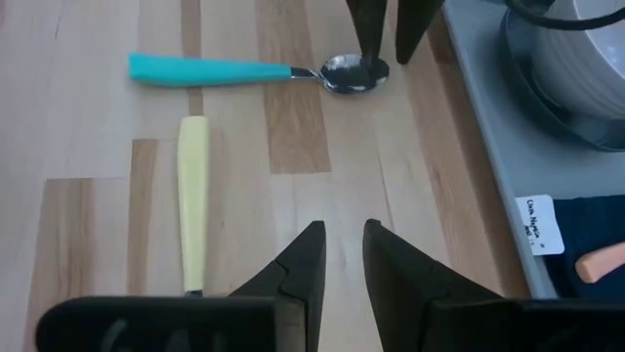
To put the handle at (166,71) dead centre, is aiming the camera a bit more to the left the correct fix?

yes

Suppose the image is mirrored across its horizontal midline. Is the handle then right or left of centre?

left

